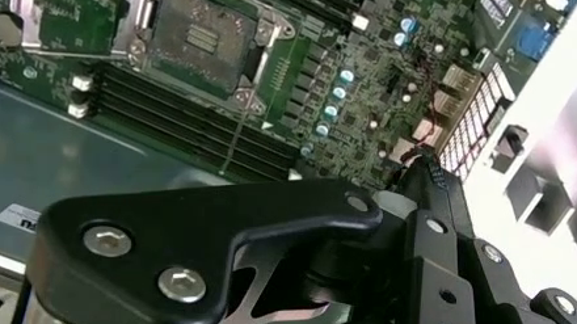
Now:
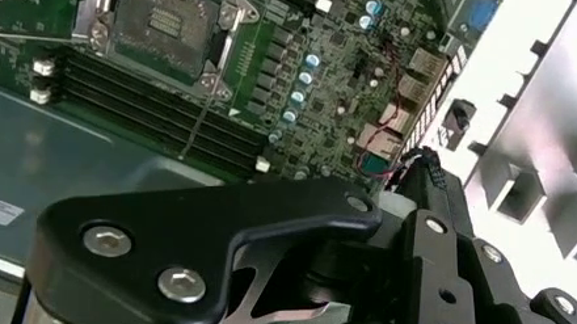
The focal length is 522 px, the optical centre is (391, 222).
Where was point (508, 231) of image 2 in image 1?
[535, 242]
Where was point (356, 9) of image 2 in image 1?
[390, 26]
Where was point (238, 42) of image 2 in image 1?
[273, 58]
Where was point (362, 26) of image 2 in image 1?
[397, 43]
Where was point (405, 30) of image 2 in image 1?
[439, 47]
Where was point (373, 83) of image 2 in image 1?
[405, 98]
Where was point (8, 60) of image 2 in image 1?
[46, 75]
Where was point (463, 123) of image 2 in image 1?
[517, 148]
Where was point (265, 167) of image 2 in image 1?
[297, 179]
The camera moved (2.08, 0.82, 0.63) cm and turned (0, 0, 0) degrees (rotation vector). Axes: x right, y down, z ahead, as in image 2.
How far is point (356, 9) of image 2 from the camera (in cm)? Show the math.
Same point in image 1: (390, 26)
Lens distortion: small
With the camera's turn undone = (390, 26) rotated by (0, 0, 0) degrees = (390, 26)
Disparity in x = 390 - 356 = 34 px
Pixels from centre = 390 - 391 = -1 px
Depth = (focal length * move right - pixels from centre * move ahead) / disparity = (522 * 2.08 - (-1) * 0.63) / 34 = (1085.76 - (-0.63)) / 34 = 1086.39 / 34 = 32.0 cm
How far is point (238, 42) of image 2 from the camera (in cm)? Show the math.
Same point in image 1: (273, 58)
Lens distortion: small
With the camera's turn undone = (273, 58) rotated by (0, 0, 0) degrees = (273, 58)
Disparity in x = 273 - 238 = 35 px
Pixels from centre = 273 - 391 = -118 px
Depth = (focal length * move right - pixels from centre * move ahead) / disparity = (522 * 2.08 - (-118) * 0.63) / 35 = (1085.76 - (-74.34)) / 35 = 1160.1 / 35 = 33.1 cm
